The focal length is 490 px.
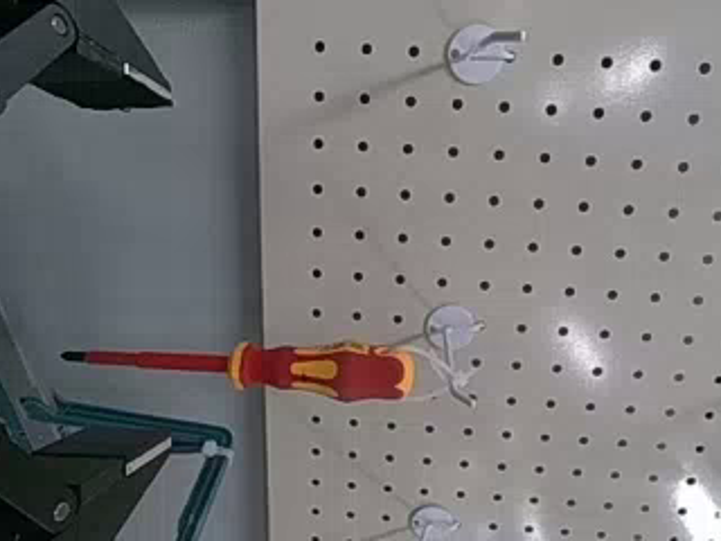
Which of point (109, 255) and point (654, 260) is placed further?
point (109, 255)

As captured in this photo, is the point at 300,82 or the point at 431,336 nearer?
the point at 300,82

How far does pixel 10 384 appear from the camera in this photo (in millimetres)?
307

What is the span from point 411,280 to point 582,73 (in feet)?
0.551

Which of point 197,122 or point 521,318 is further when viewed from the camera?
point 197,122

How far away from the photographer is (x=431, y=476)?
376mm

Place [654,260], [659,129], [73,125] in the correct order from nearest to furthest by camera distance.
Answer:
[659,129] → [654,260] → [73,125]

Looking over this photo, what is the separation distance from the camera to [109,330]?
40.9 cm

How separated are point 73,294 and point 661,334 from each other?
1.453 feet

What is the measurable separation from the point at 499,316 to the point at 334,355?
0.131 m

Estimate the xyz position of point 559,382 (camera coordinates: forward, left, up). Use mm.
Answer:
(340, -144, -81)

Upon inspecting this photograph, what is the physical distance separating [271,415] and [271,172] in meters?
0.184

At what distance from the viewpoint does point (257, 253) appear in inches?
14.75

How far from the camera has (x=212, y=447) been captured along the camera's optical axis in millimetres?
296

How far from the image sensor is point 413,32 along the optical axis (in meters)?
0.294

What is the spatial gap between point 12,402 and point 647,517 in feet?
1.483

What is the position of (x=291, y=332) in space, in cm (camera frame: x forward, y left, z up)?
(35.8, 4.9, -4.5)

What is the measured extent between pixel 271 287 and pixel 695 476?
348mm

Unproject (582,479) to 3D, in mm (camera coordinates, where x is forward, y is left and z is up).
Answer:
(360, -171, -161)

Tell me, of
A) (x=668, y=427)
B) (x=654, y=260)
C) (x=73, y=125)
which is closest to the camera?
(x=654, y=260)

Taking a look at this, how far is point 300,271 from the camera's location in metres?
0.345

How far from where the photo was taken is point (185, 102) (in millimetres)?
352

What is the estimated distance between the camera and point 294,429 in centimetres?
38.1
